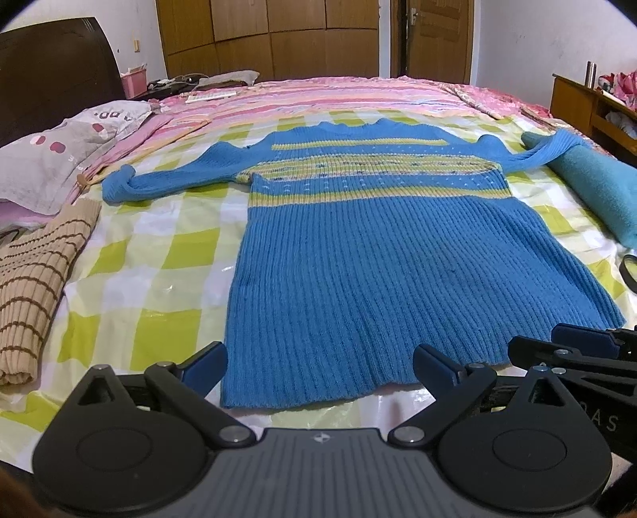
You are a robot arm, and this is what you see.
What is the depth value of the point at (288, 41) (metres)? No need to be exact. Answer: 1.69 metres
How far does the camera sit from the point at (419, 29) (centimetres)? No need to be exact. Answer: 190 centimetres
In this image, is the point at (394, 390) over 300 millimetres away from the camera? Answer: no
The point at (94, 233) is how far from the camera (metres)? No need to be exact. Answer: 0.31 metres
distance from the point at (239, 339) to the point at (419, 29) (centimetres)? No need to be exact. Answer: 303 centimetres
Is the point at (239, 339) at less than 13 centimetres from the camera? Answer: no
